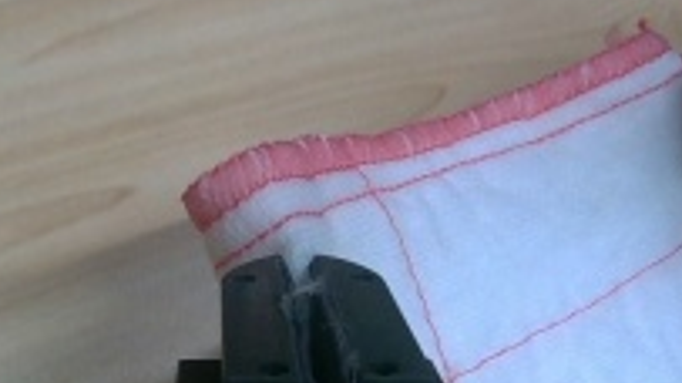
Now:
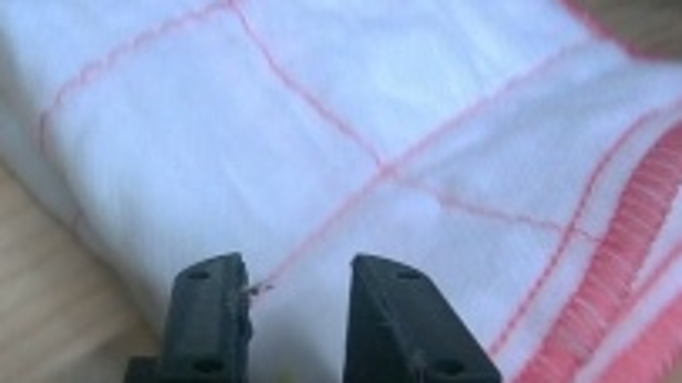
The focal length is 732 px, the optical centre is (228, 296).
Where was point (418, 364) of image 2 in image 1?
on the gripper
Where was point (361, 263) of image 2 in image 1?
on the gripper
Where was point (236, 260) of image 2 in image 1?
on the gripper
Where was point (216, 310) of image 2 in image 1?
on the gripper
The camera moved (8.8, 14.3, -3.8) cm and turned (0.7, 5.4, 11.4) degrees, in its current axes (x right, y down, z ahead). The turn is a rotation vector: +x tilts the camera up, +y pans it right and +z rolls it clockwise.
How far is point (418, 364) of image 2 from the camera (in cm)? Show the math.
Same point in image 1: it moves with the camera, so can't triangulate
Estimated depth ≈ 7.4 cm
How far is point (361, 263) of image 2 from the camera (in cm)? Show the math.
Same point in image 1: it moves with the camera, so can't triangulate
Estimated depth ≈ 9.5 cm
